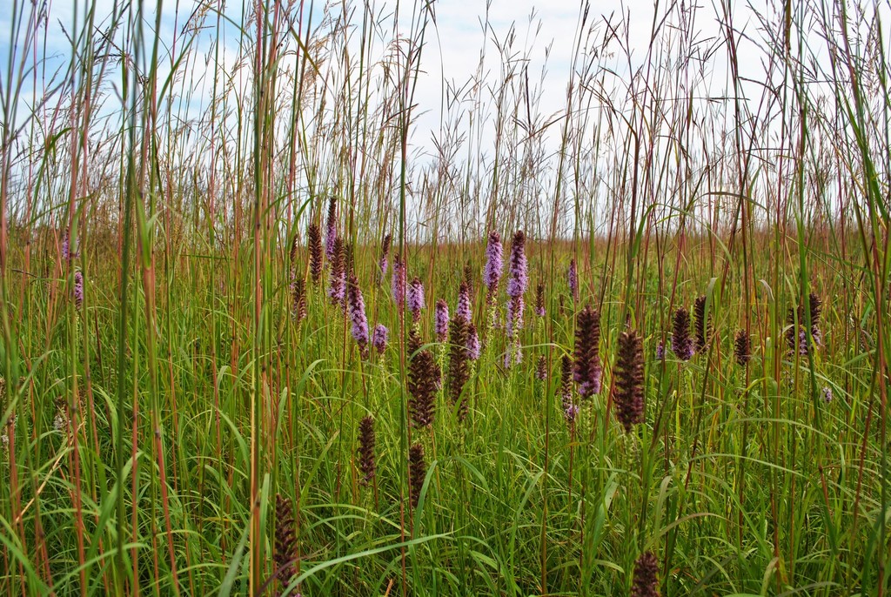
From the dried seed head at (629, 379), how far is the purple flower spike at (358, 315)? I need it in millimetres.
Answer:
838 mm
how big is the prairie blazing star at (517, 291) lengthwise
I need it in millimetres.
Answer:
337 mm
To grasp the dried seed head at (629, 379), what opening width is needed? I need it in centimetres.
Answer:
3.7 cm
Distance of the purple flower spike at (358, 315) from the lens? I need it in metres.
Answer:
1.838 m
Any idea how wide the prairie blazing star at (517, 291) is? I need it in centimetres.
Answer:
4.0 cm
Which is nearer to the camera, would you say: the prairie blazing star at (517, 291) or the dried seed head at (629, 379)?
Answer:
The dried seed head
